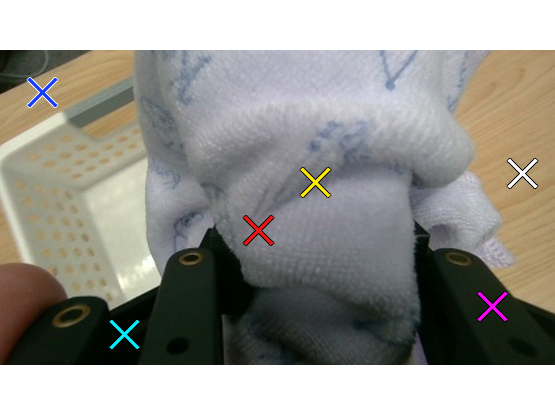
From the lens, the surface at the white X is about 276 mm away.
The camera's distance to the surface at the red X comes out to 64 mm.
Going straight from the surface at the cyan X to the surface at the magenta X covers 81 mm.
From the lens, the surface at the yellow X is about 60 mm away.
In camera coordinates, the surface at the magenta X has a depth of 57 mm.
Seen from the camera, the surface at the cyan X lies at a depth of 67 mm.
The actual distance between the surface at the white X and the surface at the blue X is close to 513 mm.
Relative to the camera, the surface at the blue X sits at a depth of 315 mm.
